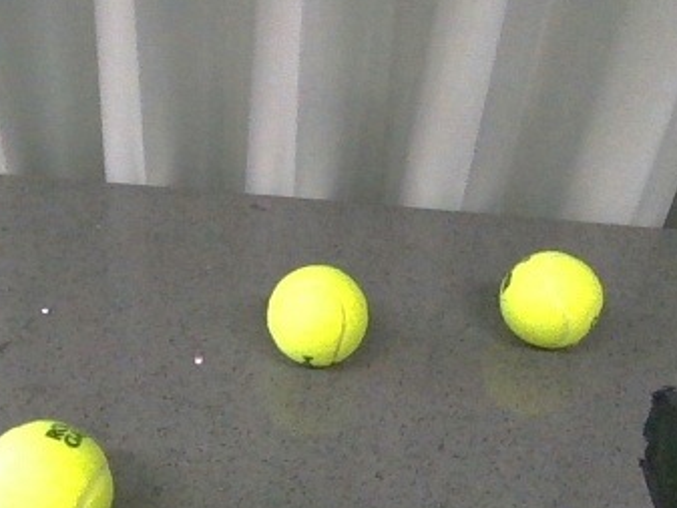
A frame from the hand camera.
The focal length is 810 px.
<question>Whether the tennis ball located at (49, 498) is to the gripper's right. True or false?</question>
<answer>False.</answer>
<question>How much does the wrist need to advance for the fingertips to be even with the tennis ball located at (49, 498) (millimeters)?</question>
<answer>Depth-wise, along the approach, the tennis ball located at (49, 498) lies in front of the fingers by 190 mm.</answer>
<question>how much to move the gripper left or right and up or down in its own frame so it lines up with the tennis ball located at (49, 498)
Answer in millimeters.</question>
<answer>To center the tennis ball located at (49, 498) on the tool axis, the gripper moves 97 mm to the left and 217 mm down.</answer>
